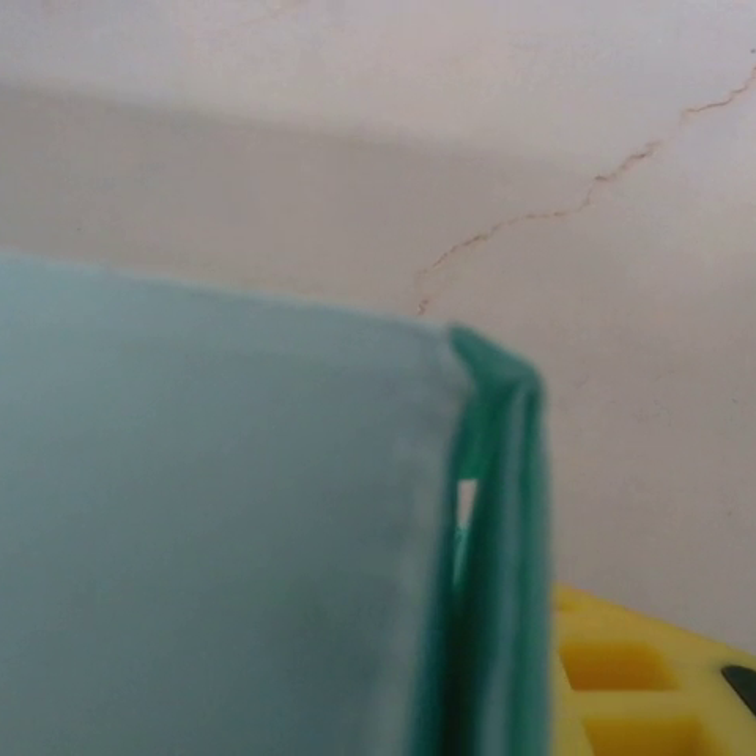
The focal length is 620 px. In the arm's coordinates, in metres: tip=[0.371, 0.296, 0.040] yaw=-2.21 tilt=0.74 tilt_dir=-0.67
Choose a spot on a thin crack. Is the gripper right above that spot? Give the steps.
Thin crack: pixel (629, 164)
Where the gripper would land: (450, 590)
Offset right in the picture ≈ 0.040 m
Offset up in the picture ≈ 0.092 m
Picture right, in the arm's axes = (cos(yaw), sin(yaw)) = (cos(-2.21), sin(-2.21)) = (-0.597, -0.803)
Picture up, in the arm's axes = (-sin(yaw), cos(yaw)) = (0.803, -0.597)
Move = offset right × picture right + offset up × picture up = 0.040 × (-0.597, -0.803) + 0.092 × (0.803, -0.597) = (0.050, -0.087) m
New position = tip + move = (0.371, 0.296) + (0.050, -0.087) = (0.421, 0.209) m
Length of the move = √(0.050² + (-0.087)²) = 0.100 m
Lined up (within 0.02 m)? 0.100 ≥ 0.02, so no
